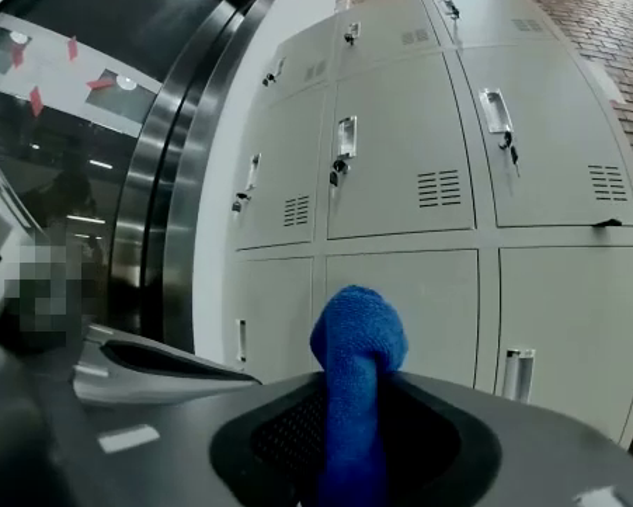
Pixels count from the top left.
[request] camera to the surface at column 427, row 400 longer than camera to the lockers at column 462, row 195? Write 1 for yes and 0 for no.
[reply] 0
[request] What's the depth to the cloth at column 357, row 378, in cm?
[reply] 7.5 centimeters.
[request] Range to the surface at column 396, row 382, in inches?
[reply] 3.0 inches.
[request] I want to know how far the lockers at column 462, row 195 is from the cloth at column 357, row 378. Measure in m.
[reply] 0.318 meters.
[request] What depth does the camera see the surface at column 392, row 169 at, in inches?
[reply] 13.7 inches.
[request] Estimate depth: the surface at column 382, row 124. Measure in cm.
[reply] 37.6 centimeters.
